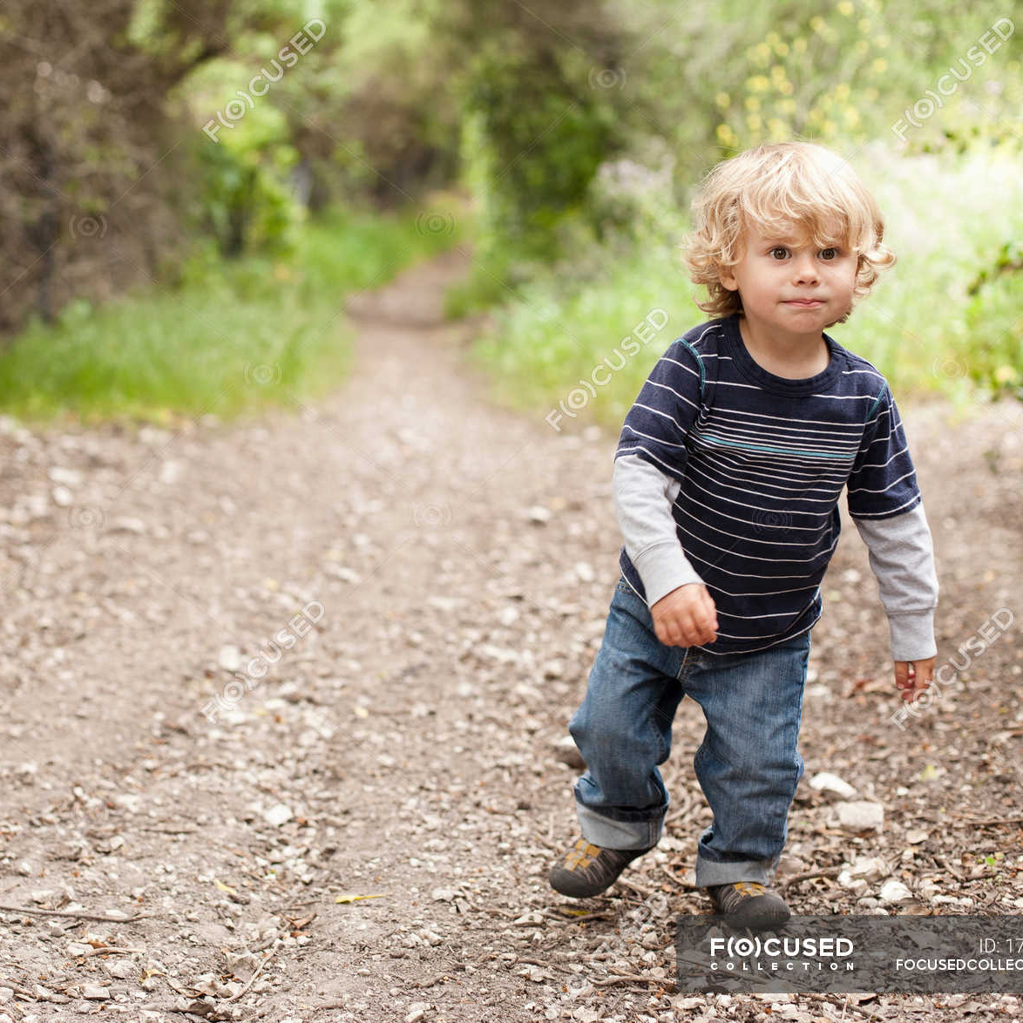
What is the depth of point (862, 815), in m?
2.857
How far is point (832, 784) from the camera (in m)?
3.037
